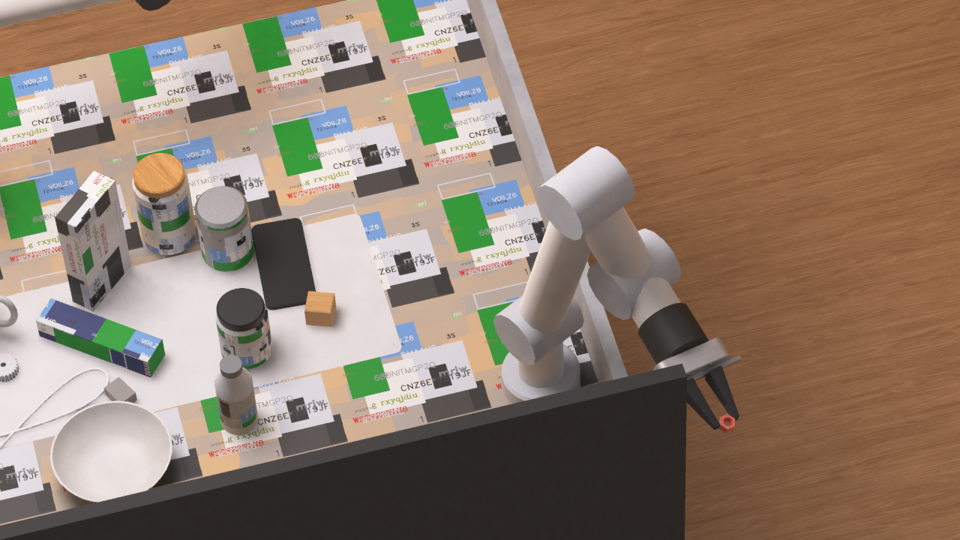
distance camera the nut at pixel (730, 420)
In meters, please. Round it.
About 4.6 m from the camera.
Could you estimate how far pixel (254, 345) is from the camera? In meters, please. Round it.
About 5.0 m.
i need the depth for the phone at pixel (283, 263)
In meters, please. Round it.
About 5.1 m from the camera.
How far away does the bowl at pixel (111, 451) sit from the point where this was shot? In meters, please. Round it.
5.0 m from the camera.
When you look at this picture and think about how far things are from the camera, which would you say is nearer, pixel (850, 156) or pixel (60, 173)?
Closer: pixel (60, 173)
Distance of the jar at pixel (244, 327) from the lens? In meters, please. Round it.
Estimated at 5.0 m.
Is pixel (265, 257) less than 2 m out from the lens?
No
